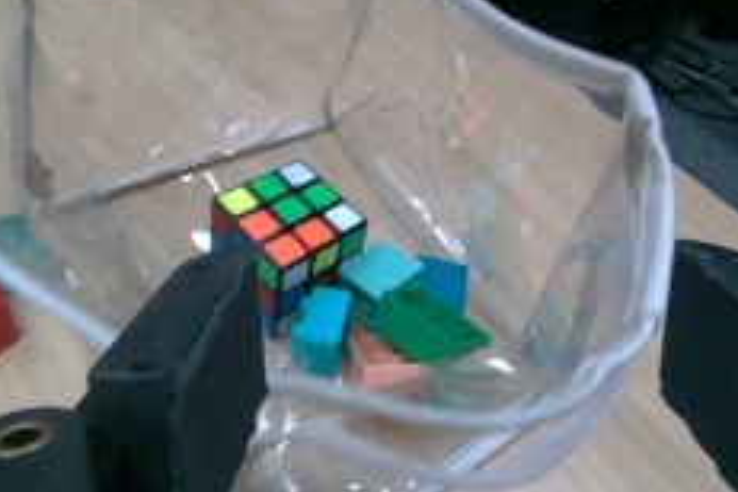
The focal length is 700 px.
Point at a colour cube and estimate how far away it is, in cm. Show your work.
Location: (285, 215)
Opposite edges: (223, 192), (323, 282)
Size in pixels = √((323 - 223)² + (282 - 192)²) = 135 px
Real size ≈ 6.4 cm
Depth = focal length × real size / size in pixels = 700 × 6.4 / 135 = 33.2 cm
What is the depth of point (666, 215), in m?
0.179
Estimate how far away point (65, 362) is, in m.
0.324
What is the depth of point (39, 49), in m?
0.290
